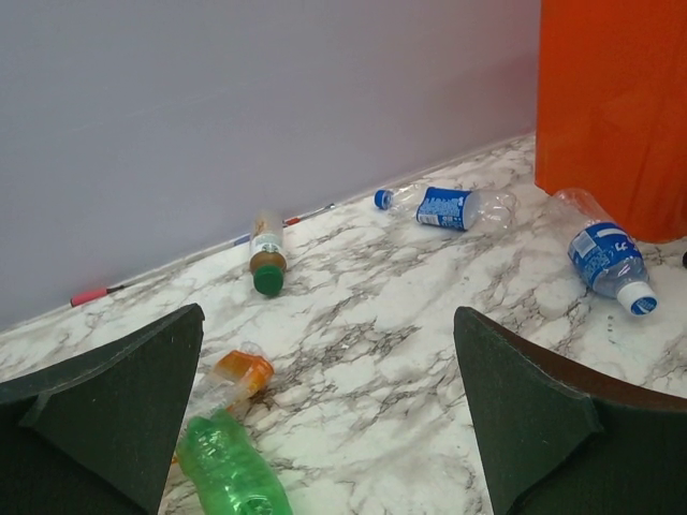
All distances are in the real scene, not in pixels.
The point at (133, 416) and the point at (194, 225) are 25.3 inches apart.
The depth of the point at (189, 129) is 24.5 inches.
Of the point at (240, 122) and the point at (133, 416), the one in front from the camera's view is the point at (133, 416).
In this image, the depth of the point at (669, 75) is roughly 17.1 inches.
